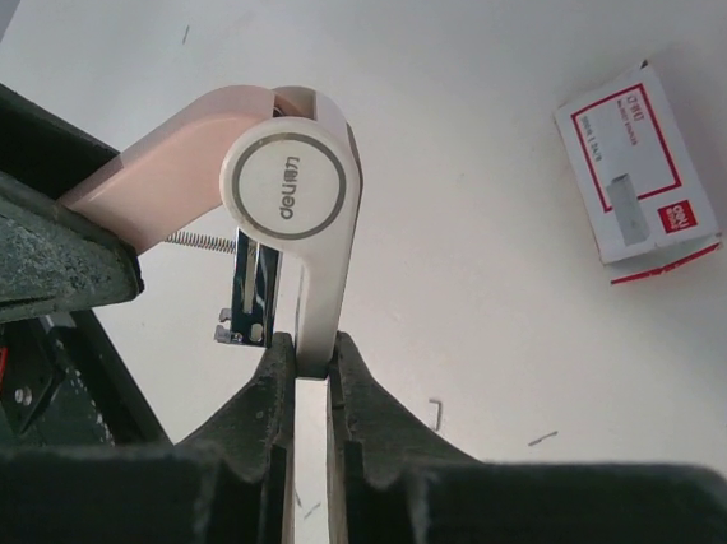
What length does the box at (639, 171) have?
=> about 7.4 centimeters
Which is farther out, the box at (639, 171) or the stapler at (292, 190)?
=> the box
Roughly how far is the box at (639, 171) from the stapler at (292, 190) in the actual scene?
=> about 16.0 centimeters
